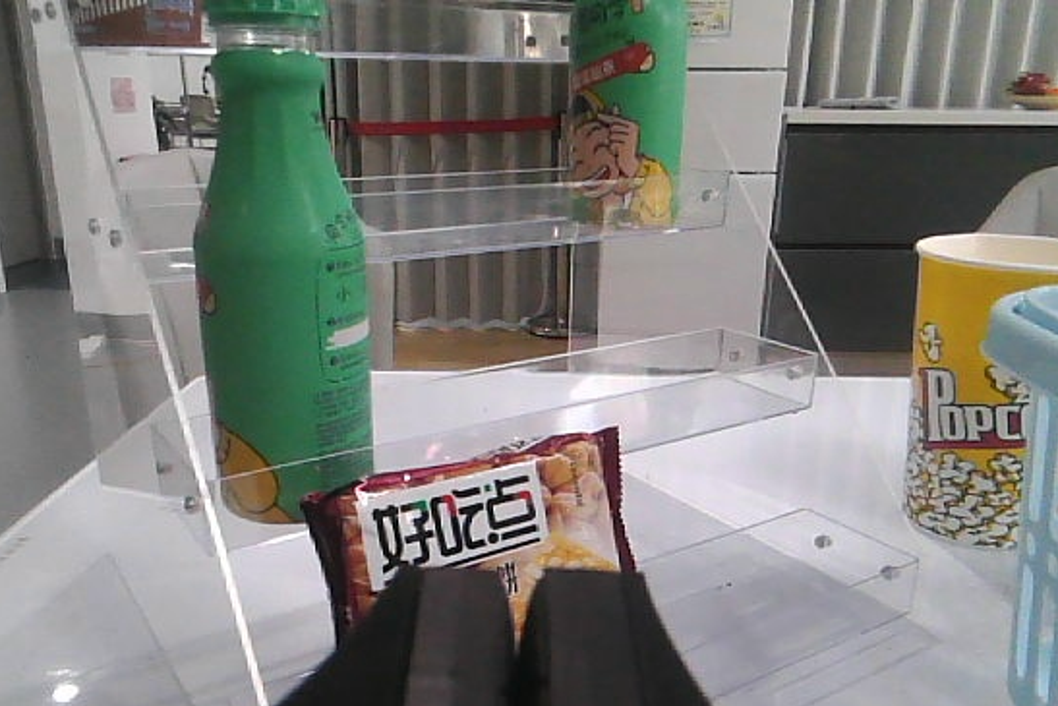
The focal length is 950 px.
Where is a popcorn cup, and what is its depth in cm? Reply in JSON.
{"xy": [985, 389], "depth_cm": 55.0}
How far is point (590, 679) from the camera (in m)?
0.090
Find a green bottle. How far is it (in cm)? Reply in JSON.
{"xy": [279, 269], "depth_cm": 35.4}
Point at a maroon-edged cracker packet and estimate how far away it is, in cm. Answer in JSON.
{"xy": [484, 515], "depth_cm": 37.6}
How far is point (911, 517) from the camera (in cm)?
62.1
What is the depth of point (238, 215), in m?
0.353
